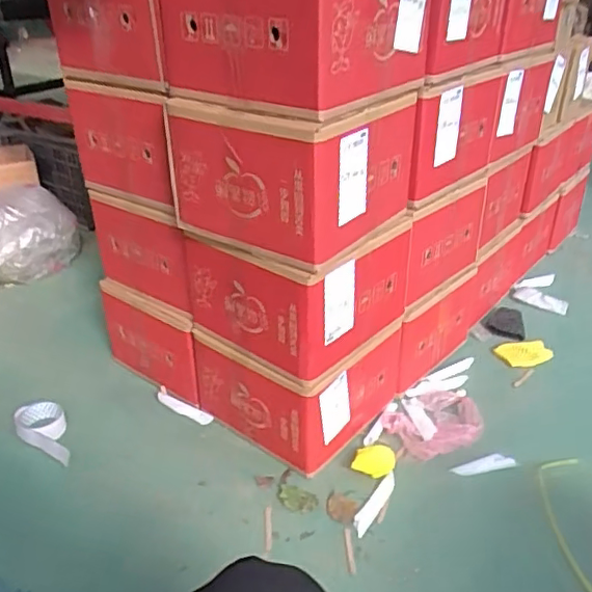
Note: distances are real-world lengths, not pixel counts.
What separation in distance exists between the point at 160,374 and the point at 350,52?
0.798m

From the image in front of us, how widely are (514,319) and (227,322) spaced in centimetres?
80.3

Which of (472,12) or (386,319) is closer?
(472,12)

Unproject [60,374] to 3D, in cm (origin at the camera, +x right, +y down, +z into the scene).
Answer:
(-58.4, 19.5, 151.5)

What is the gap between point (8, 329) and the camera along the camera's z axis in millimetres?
1660

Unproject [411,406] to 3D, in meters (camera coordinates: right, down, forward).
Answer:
(0.238, 0.227, 1.253)

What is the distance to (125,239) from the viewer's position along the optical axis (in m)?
1.227

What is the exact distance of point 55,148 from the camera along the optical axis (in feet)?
7.173

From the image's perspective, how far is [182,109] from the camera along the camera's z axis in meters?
0.962

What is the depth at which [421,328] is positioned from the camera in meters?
1.243

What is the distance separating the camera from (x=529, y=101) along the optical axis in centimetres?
130.5

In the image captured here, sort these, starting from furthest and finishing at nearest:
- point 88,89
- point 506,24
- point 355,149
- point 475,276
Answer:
point 475,276 → point 88,89 → point 506,24 → point 355,149

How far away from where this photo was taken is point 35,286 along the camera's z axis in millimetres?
1807

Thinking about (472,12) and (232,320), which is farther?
(232,320)

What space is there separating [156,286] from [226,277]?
241 mm

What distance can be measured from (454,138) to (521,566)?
716 millimetres

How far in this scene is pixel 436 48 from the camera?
2.968 ft

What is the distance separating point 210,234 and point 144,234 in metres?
0.225

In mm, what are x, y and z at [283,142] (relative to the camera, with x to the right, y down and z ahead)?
(-18, -209, 831)

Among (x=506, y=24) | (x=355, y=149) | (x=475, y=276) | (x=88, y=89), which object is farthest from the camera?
(x=475, y=276)

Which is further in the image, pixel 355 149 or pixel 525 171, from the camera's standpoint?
pixel 525 171

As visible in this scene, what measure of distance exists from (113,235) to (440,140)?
26.25 inches

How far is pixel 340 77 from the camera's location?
0.837 metres
